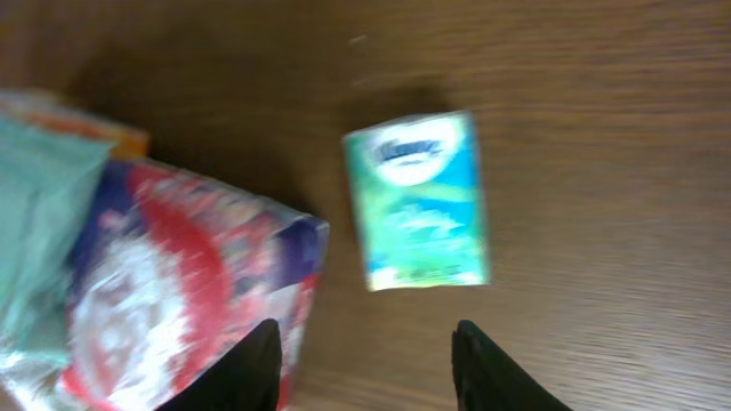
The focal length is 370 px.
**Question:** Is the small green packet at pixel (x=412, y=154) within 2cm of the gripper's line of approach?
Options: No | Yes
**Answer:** No

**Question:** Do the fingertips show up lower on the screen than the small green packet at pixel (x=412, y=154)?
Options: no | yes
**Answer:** yes

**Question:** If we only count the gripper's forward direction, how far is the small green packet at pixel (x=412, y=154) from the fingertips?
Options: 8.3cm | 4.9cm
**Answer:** 8.3cm

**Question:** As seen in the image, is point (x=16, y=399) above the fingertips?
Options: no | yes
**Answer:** no

